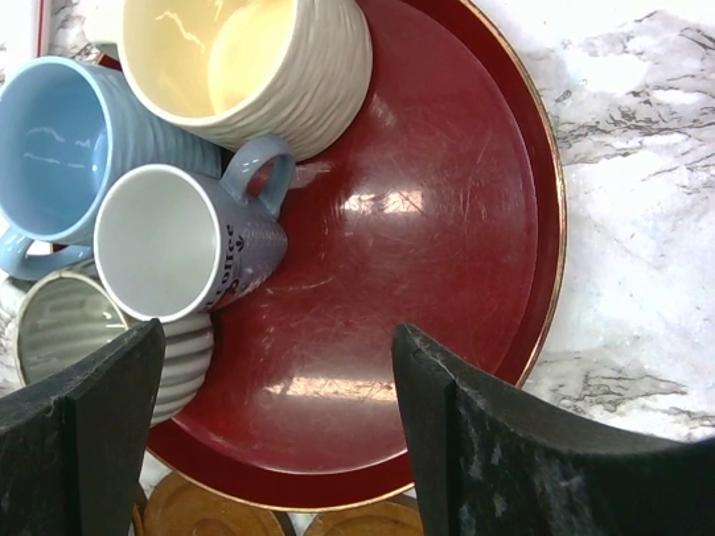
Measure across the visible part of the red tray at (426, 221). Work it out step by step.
True span ≈ 26.1 cm
Edge pixels: (306, 510), (472, 5)
Apparent span = √((472 - 306)² + (510 - 5)²) = 532 px
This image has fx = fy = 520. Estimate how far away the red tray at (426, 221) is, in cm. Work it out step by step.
Distance from the camera = focal length · true span / apparent span = 520 · 26.1 / 532 = 25.5 cm
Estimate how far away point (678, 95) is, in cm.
22.0
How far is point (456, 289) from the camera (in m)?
0.260
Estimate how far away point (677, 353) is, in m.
0.225
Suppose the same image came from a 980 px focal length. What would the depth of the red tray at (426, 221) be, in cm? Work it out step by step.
Distance from the camera = focal length · true span / apparent span = 980 · 26.1 / 532 = 48.1 cm
